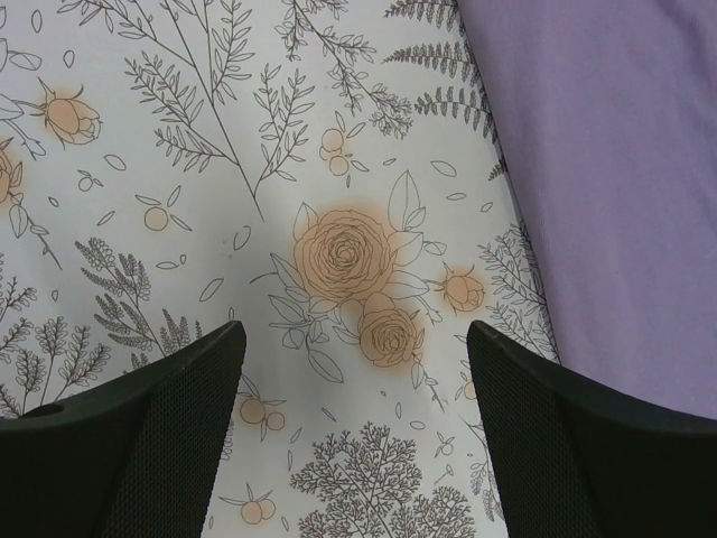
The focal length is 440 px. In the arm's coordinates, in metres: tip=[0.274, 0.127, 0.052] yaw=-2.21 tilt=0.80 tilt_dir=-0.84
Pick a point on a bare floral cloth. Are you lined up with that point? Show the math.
Bare floral cloth: at (282, 167)
Where the gripper would land if lowered vertically: (337, 309)
Error right in the image ≈ -0.023 m
Error up in the image ≈ 0.059 m
Image right, in the arm's axes = (cos(yaw), sin(yaw)) = (cos(-2.21), sin(-2.21)) = (-0.597, -0.803)
Image up, in the arm's axes = (-sin(yaw), cos(yaw)) = (0.803, -0.597)
Move = error right × image right + error up × image up = -0.023 × (-0.597, -0.803) + 0.059 × (0.803, -0.597) = (0.061, -0.017) m
Target = tip + move = (0.274, 0.127) + (0.061, -0.017) = (0.335, 0.110) m
Length of the move = √(0.061² + (-0.017)²) = 0.063 m
Lined up (within 0.02 m)? 0.063 ≥ 0.02, so no
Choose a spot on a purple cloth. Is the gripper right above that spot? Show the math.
Purple cloth: at (601, 86)
Where the gripper would land if lowered vertically: (337, 309)
Error right in the image ≈ 0.115 m
Error up in the image ≈ 0.095 m
Image right, in the arm's axes = (cos(yaw), sin(yaw)) = (cos(-2.21), sin(-2.21)) = (-0.597, -0.803)
Image up, in the arm's axes = (-sin(yaw), cos(yaw)) = (0.803, -0.597)
Move = error right × image right + error up × image up = 0.115 × (-0.597, -0.803) + 0.095 × (0.803, -0.597) = (0.008, -0.149) m
Target = tip + move = (0.274, 0.127) + (0.008, -0.149) = (0.282, -0.022) m
Length of the move = √(0.008² + (-0.149)²) = 0.149 m
Lined up (within 0.02 m)? 0.149 ≥ 0.02, so no
